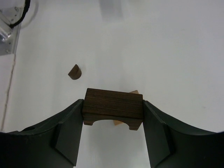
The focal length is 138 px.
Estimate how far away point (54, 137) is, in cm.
7.5
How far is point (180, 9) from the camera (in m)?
0.444
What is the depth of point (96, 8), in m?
0.471
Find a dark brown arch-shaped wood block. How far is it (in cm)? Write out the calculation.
Location: (114, 105)
Endpoints: (83, 106), (142, 112)
Span in the image = √((142 - 83)² + (112 - 106)²) = 59 px
True span ≈ 5.8 cm
Distance = focal length · true span / span in the image = 138 · 5.8 / 59 = 13.6 cm
